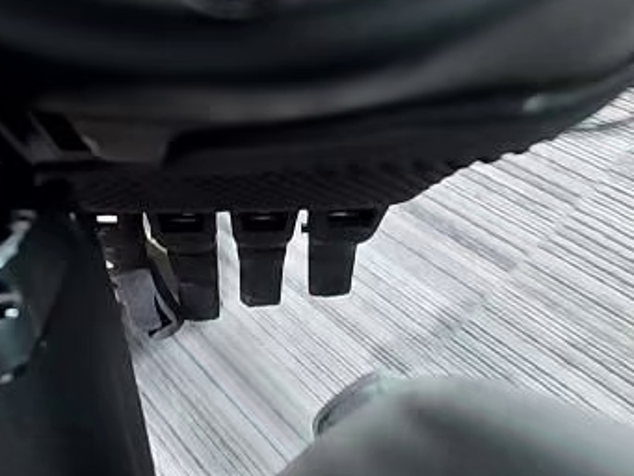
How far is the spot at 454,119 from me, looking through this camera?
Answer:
Around 6.6 cm.
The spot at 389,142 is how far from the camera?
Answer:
6.8 cm, roughly.
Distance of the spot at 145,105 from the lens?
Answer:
Maybe 5.5 cm.
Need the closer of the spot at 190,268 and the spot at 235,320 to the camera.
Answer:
The spot at 190,268 is closest.
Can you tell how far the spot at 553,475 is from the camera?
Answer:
Estimated at 10.3 cm.
